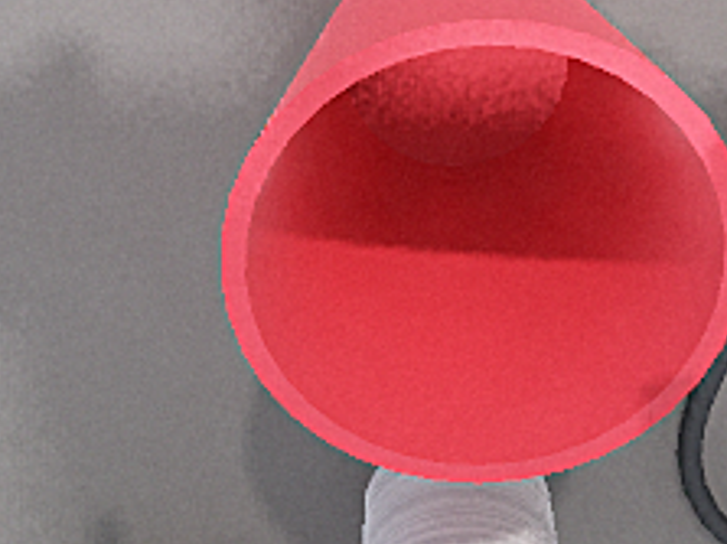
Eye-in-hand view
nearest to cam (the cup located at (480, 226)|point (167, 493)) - the cup located at (480, 226)
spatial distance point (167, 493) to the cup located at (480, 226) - 104 millimetres
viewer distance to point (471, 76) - 222 millimetres
